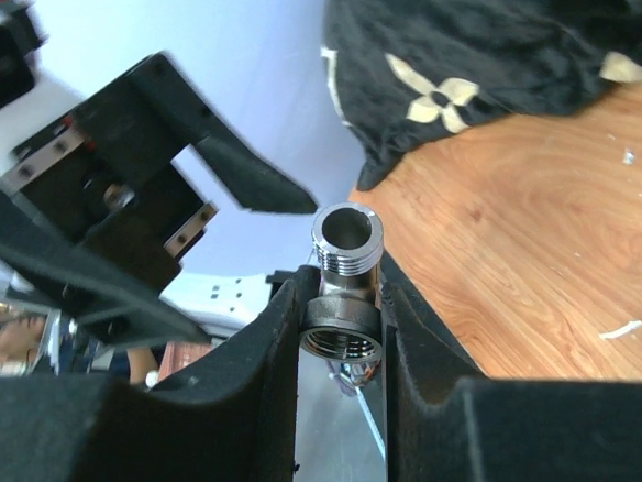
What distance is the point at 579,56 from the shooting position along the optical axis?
0.342 m

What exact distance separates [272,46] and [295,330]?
0.722 meters

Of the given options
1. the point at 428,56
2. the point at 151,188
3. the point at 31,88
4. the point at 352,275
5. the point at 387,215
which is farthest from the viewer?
the point at 387,215

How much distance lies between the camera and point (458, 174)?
1.819 ft

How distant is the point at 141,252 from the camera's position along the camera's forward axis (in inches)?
10.59

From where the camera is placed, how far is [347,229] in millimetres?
135

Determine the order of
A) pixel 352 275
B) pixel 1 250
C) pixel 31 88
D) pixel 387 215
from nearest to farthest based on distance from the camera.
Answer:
pixel 352 275 < pixel 1 250 < pixel 31 88 < pixel 387 215

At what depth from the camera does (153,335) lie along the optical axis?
234 millimetres

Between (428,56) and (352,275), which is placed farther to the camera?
(428,56)

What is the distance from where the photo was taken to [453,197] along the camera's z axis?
1.807 ft

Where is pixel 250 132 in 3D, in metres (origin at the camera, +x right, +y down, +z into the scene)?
(-0.115, -0.180, 0.795)

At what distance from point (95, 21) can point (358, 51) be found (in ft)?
1.285

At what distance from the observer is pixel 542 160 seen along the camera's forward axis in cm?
43.3

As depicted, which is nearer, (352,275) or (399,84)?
(352,275)

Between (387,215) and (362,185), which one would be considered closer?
(387,215)

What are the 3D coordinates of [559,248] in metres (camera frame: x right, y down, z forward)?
(0.205, 0.006, 0.388)

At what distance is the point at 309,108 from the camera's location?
0.797 meters

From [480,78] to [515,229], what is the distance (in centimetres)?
15.3

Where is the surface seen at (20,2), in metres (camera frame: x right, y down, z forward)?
(-0.136, -0.108, 0.224)

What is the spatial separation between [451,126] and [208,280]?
349 mm

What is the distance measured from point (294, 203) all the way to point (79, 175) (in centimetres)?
11.4

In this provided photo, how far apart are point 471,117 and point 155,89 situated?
1.227 ft

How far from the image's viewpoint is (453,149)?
578 millimetres
